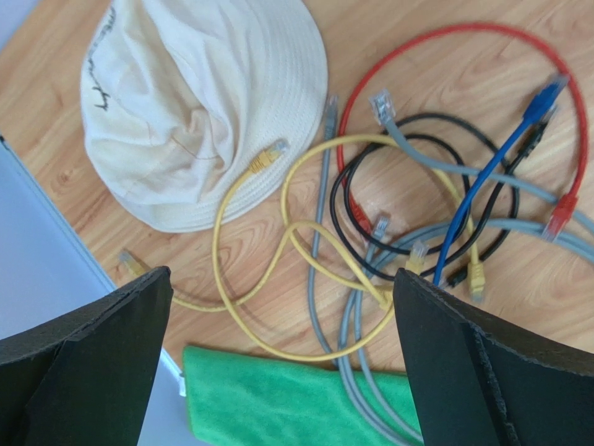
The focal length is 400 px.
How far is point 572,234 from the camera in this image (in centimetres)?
36.2

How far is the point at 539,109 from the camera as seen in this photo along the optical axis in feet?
1.073

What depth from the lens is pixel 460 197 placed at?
1.171 feet

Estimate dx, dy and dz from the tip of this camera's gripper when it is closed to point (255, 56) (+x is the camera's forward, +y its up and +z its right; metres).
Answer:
(0.187, 0.160, -0.029)

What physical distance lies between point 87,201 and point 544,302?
500 mm

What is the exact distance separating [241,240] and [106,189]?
0.171 m

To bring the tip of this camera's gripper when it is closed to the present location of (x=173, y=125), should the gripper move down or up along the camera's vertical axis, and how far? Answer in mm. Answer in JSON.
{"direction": "up", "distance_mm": 103}

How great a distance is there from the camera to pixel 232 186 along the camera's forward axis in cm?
39.8

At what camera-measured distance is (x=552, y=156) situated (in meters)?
0.350

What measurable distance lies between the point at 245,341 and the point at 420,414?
371 mm

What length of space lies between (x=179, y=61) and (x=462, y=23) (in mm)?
235

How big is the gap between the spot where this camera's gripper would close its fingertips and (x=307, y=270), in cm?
28.2

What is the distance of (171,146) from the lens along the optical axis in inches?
14.97

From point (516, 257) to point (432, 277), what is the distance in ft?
0.256

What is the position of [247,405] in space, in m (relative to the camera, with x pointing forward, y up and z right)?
(0.464, -0.213, -0.058)

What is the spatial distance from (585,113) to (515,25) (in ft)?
0.304

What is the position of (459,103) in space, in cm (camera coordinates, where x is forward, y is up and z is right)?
(35.6, 10.4, 14.2)

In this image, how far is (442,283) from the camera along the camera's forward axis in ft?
1.291

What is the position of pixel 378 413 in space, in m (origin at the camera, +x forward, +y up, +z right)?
(0.437, -0.208, 0.088)

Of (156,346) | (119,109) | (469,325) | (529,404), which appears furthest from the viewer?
(119,109)

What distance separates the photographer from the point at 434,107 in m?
0.361

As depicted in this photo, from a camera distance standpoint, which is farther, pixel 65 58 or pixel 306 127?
pixel 65 58

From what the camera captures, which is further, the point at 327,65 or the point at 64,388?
the point at 327,65

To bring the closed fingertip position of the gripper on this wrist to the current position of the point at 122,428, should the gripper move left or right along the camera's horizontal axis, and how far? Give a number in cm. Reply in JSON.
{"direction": "left", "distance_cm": 4.0}

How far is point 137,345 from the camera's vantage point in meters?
0.110

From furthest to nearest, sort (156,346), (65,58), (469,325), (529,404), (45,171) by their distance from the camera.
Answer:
(45,171)
(65,58)
(156,346)
(469,325)
(529,404)

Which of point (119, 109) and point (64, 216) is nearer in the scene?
point (119, 109)
